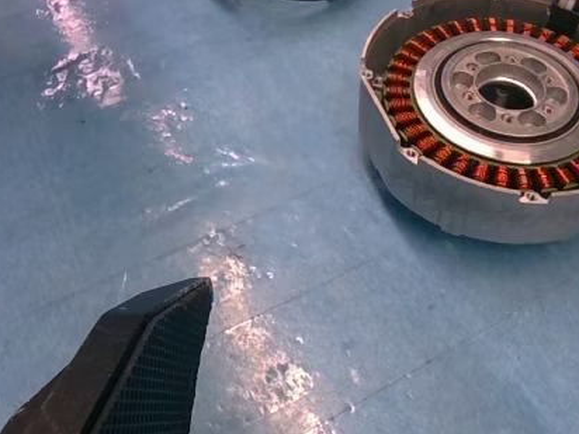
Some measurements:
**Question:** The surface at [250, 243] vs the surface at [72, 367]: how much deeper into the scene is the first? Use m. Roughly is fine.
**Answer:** 0.12 metres

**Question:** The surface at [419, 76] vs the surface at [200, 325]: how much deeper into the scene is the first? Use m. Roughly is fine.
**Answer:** 0.09 metres

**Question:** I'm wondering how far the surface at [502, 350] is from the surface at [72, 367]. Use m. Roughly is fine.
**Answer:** 0.13 metres

